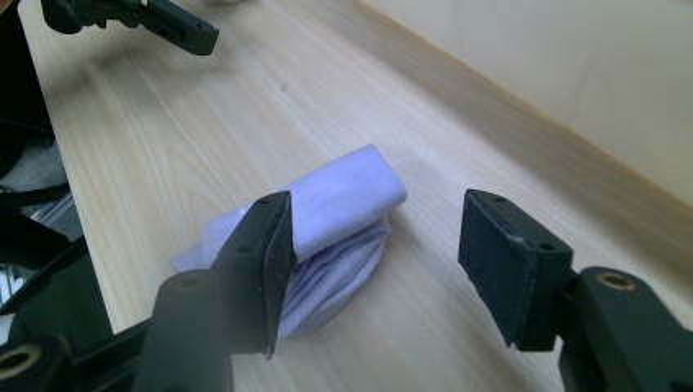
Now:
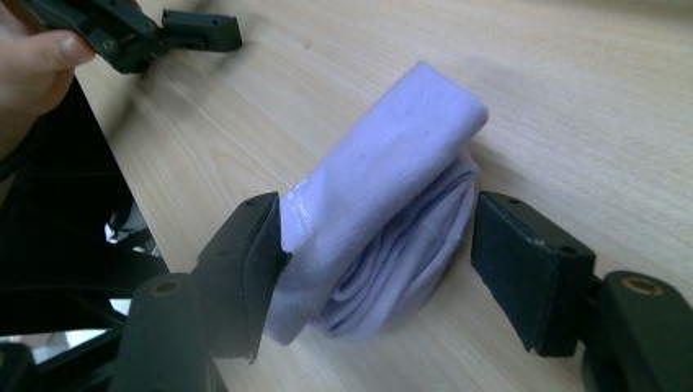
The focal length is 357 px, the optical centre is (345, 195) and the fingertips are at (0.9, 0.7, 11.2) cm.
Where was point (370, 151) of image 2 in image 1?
[319, 196]
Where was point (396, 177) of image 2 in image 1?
[334, 221]
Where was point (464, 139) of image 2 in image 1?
[387, 208]
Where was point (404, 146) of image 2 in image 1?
[345, 201]
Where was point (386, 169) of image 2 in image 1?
[329, 213]
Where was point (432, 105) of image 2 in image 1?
[372, 179]
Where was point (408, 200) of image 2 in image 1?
[338, 240]
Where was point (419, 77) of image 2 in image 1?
[367, 155]
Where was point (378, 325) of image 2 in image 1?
[289, 331]
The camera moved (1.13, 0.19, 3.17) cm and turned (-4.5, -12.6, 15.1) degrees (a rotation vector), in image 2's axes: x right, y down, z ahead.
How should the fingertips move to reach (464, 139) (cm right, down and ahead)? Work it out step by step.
Match in image 1: (387, 208)
Lens distortion: small
With the camera's turn undone = (387, 208) rotated by (4.5, 12.6, -15.1) degrees = (468, 157)
Shift in y = 157 - 139 = 18 px
Pixels from centre = 157 - 195 = -38 px
Depth = (focal length * move down - pixels from centre * move ahead) / shift = (357 * 0.19 - (-38) * 3.17) / 18 = (67.83 - (-120.46)) / 18 = 188.29 / 18 = 10.5 cm
Right of the camera = (x - centre x) * depth / focal length = (464 - 345) * 10.5 / 357 = 3.5 cm
Down from the camera = (y - centre y) * depth / focal length = (139 - 195) * 10.5 / 357 = -1.6 cm
Offset = (right, down, depth) - fingertips = (3.5, -1.6, 10.5) - (0.9, 0.7, 11.2) = (2.6, -2.3, -0.7) cm
Is that point where the fingertips would close? no
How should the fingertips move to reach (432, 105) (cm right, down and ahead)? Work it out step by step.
Match in image 1: (372, 179)
Lens distortion: small
With the camera's turn undone = (372, 179) rotated by (4.5, 12.6, -15.1) degrees = (444, 132)
Shift in y = 132 - 105 = 27 px
Pixels from centre = 132 - 195 = -63 px
Depth = (focal length * move down - pixels from centre * move ahead) / shift = (357 * 0.19 - (-63) * 3.17) / 27 = (67.83 - (-199.71)) / 27 = 267.54 / 27 = 9.9 cm
Right of the camera = (x - centre x) * depth / focal length = (432 - 345) * 9.9 / 357 = 2.4 cm
Down from the camera = (y - centre y) * depth / focal length = (105 - 195) * 9.9 / 357 = -2.5 cm
Offset = (right, down, depth) - fingertips = (2.4, -2.5, 9.9) - (0.9, 0.7, 11.2) = (1.5, -3.2, -1.3) cm
Is that point where the fingertips would close? no
